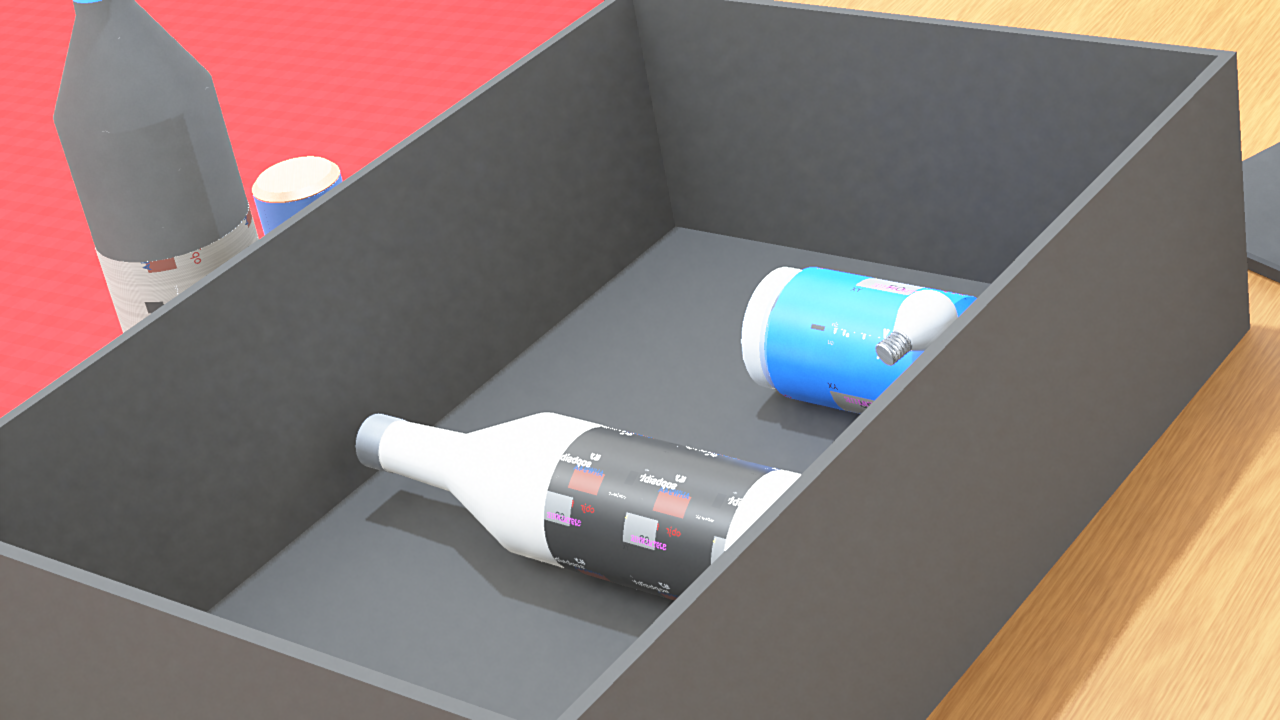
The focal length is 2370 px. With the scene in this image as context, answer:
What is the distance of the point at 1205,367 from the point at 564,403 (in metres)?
0.364

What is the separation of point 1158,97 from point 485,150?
1.258 feet

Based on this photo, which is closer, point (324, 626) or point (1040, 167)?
point (324, 626)

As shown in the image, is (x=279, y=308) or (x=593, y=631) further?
(x=279, y=308)

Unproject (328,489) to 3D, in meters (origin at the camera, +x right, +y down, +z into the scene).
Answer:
(-0.174, 0.072, 1.323)

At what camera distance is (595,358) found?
1.420 metres

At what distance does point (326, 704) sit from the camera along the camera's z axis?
933 millimetres

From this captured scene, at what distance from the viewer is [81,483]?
1.176 metres

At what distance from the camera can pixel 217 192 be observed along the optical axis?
128.9cm

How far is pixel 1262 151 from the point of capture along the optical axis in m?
1.478

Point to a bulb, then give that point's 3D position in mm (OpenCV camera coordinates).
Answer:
(917, 325), at (142, -18, 1216)

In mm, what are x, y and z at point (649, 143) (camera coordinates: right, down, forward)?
(6, -138, 1508)

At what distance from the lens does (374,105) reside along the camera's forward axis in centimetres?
406.8

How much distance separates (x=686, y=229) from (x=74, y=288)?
7.567 feet

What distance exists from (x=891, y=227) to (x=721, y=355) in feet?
0.447

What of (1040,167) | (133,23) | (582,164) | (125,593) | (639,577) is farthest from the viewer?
(582,164)

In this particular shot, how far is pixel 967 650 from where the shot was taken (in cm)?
111.5

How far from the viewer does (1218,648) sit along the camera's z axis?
1100 mm
